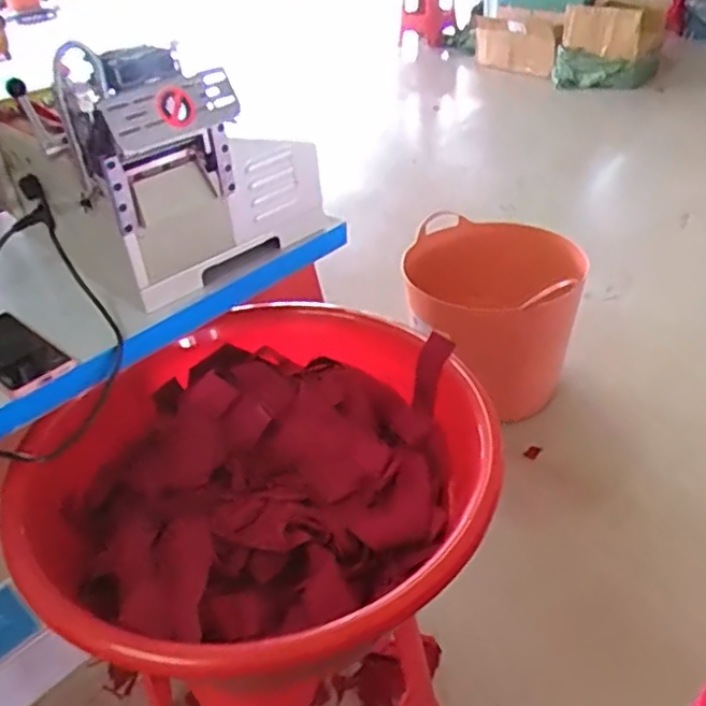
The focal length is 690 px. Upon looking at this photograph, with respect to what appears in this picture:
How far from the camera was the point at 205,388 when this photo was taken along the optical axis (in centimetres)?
86.4

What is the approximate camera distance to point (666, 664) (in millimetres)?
1274

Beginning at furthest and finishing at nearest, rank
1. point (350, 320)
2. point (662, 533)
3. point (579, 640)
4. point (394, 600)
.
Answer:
1. point (662, 533)
2. point (579, 640)
3. point (350, 320)
4. point (394, 600)

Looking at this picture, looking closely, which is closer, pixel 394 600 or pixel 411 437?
pixel 394 600

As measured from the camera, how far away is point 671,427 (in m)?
1.72

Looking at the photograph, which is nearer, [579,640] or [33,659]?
[33,659]

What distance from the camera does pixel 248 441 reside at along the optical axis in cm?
81.0

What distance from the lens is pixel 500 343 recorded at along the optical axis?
1498 mm

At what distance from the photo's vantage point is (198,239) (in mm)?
823

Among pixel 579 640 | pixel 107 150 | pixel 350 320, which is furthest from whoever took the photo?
pixel 579 640

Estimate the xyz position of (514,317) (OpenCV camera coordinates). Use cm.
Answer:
(34.2, -7.6, 146.9)

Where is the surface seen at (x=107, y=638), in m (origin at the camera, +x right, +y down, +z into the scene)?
(-0.207, 0.241, 0.586)

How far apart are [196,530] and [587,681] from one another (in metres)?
0.83

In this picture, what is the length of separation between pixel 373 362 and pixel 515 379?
637 millimetres

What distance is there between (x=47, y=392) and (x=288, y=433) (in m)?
0.27

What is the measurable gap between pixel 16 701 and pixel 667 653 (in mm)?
1102

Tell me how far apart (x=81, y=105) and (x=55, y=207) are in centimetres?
21.1

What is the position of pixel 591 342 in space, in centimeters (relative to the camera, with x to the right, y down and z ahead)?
(64.2, -3.0, 186.7)

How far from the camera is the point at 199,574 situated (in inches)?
29.24

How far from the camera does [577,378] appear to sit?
5.812 feet

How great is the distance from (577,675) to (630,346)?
94.3 centimetres

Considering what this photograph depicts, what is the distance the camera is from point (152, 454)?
0.85m
